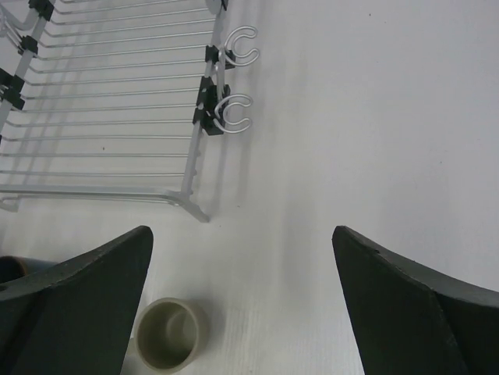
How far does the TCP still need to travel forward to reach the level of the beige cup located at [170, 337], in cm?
0.9 cm
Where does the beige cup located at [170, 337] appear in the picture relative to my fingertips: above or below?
below
